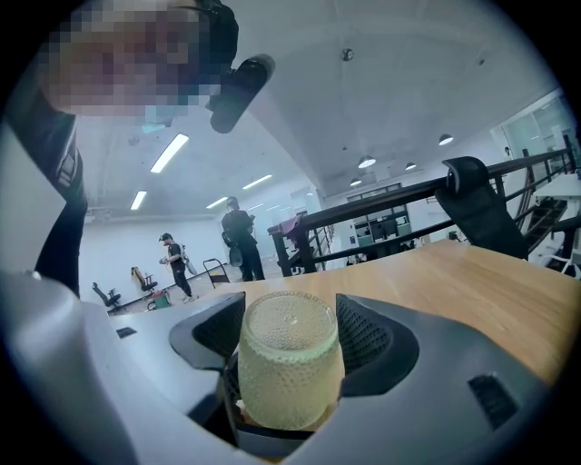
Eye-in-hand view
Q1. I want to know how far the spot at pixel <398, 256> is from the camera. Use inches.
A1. I'd estimate 18.9 in.

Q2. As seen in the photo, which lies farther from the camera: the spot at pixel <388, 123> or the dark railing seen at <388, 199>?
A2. The spot at pixel <388, 123> is further.

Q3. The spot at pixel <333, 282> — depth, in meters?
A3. I'd say 0.460 m.

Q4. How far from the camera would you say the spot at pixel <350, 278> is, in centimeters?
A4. Close to 45.2 cm.

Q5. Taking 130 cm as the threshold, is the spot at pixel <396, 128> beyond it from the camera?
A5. Yes.

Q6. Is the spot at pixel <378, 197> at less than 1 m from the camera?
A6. Yes.

